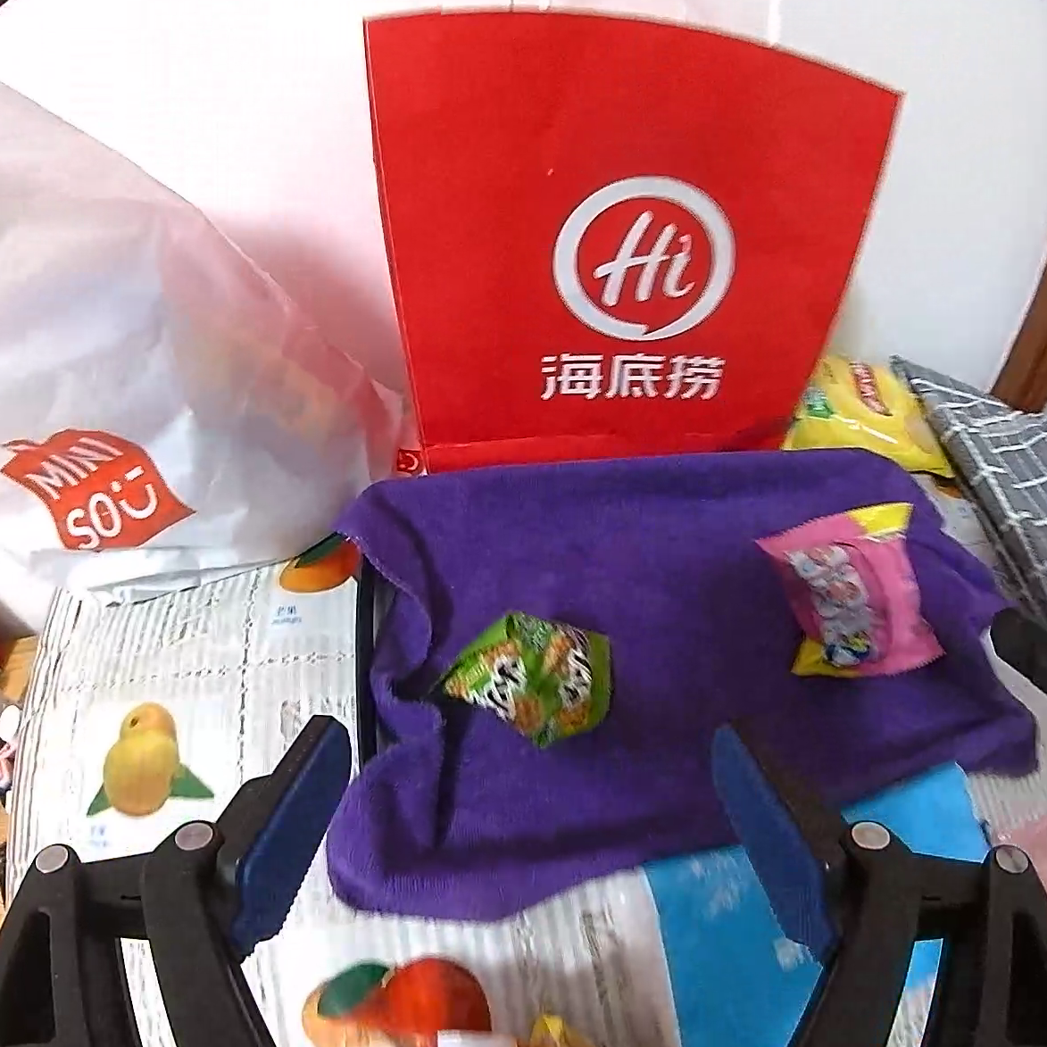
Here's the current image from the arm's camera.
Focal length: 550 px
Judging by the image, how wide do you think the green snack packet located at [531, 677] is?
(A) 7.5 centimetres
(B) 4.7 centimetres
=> B
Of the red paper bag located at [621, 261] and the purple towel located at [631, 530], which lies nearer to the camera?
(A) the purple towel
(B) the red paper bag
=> B
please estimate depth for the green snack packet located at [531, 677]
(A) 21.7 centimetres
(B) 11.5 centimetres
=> A
